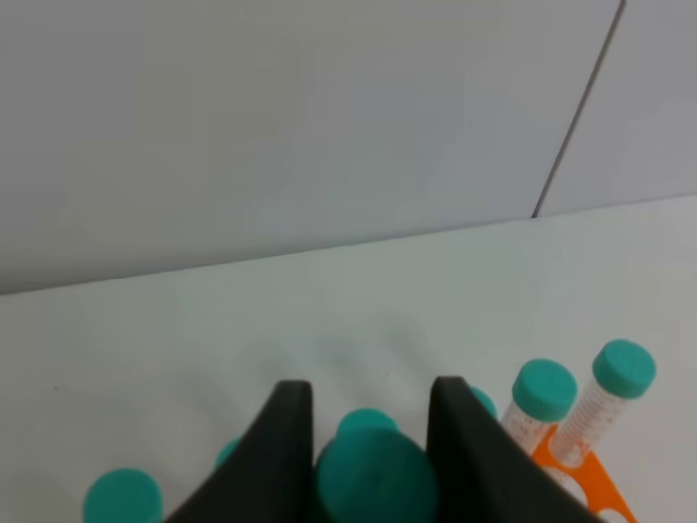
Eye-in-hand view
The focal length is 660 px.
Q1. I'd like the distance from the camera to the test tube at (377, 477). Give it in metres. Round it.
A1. ~0.10 m.

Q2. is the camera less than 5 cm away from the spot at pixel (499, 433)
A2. Nope.

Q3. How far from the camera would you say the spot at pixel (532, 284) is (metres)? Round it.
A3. ~0.48 m.

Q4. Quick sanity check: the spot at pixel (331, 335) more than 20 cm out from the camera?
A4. Yep.

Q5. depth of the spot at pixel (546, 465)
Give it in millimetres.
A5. ~300 mm.

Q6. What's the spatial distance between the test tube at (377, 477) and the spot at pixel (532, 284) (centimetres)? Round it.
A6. ~40 cm.

